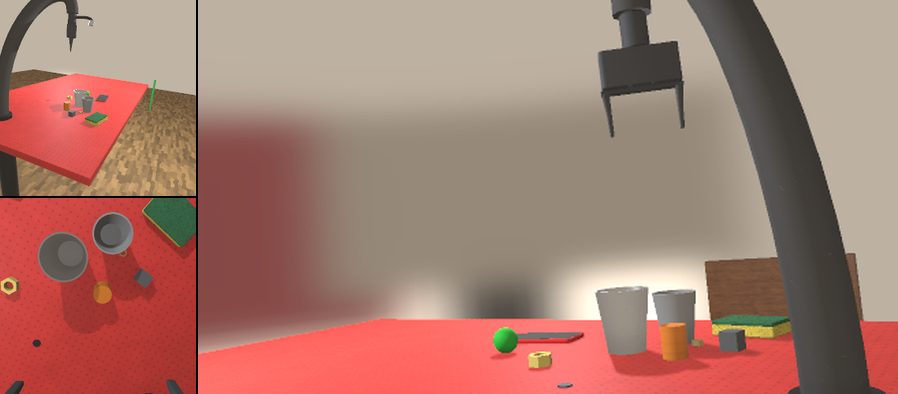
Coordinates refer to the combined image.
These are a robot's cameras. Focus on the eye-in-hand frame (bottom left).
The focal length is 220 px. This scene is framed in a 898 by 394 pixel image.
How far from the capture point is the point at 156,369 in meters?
0.534

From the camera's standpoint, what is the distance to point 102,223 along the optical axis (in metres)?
0.409

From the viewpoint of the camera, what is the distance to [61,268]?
43.8 centimetres

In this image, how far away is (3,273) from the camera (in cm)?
47.6

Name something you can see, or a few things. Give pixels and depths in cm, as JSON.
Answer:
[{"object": "cylinder", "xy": [102, 292], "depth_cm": 43.5}, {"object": "cube", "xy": [142, 278], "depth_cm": 44.6}, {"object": "sponge", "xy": [174, 215], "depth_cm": 41.5}, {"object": "nut", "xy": [6, 288], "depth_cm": 47.5}, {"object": "cup", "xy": [62, 257], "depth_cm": 46.1}, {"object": "coin", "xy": [36, 343], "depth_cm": 51.7}]

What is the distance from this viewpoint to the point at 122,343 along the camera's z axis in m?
0.516

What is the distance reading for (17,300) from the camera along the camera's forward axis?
0.492m

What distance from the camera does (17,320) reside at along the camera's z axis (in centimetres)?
50.5

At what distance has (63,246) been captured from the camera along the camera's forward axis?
1.492 ft
